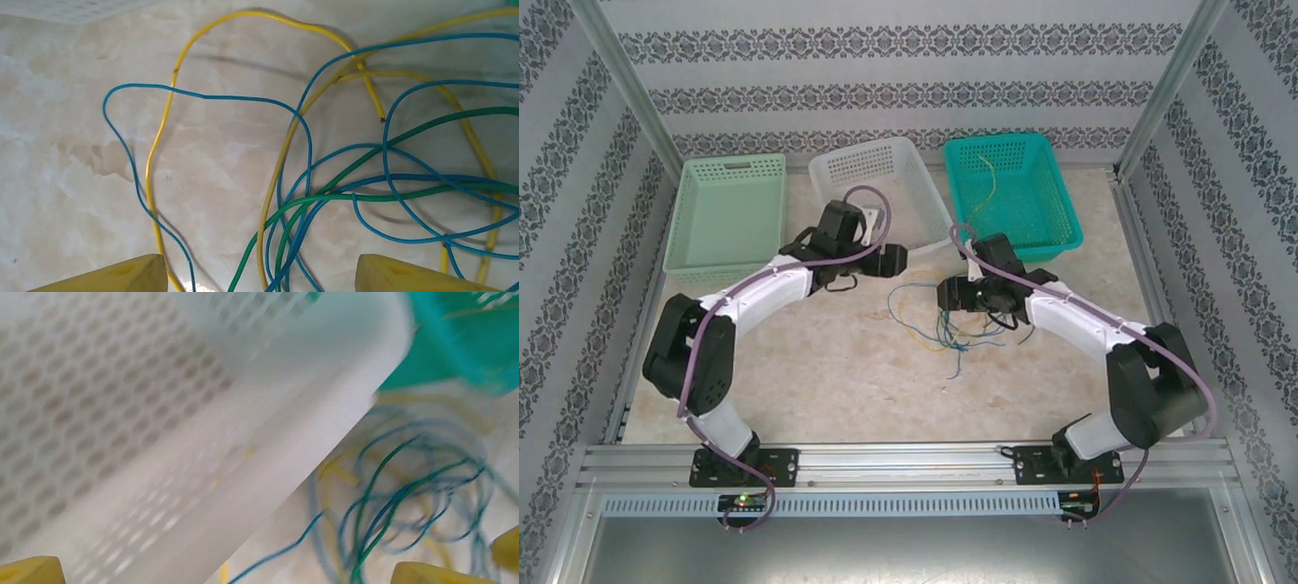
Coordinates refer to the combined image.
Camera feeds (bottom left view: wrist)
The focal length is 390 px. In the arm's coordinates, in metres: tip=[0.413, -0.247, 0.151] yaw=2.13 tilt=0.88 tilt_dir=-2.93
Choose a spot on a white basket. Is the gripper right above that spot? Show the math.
White basket: pixel (114, 396)
Going straight down, the gripper lands at: (194, 579)
Error right in the image: about -0.021 m
Error up in the image: about 0.100 m
Image right, in the arm's axes = (cos(yaw), sin(yaw)) = (cos(2.13), sin(2.13)) = (-0.531, 0.848)
Image up, in the arm's axes = (-sin(yaw), cos(yaw)) = (-0.848, -0.531)
Move = error right * image right + error up * image up = -0.021 * (-0.531, 0.848) + 0.100 * (-0.848, -0.531) = (-0.074, -0.071) m
New position = tip + move = (0.413, -0.247) + (-0.074, -0.071) = (0.339, -0.318) m
Distance to move = sqrt((-0.074)^2 + (-0.071)^2) = 0.103 m
Lined up (within 0.02 m)? 0.103 >= 0.02, so no
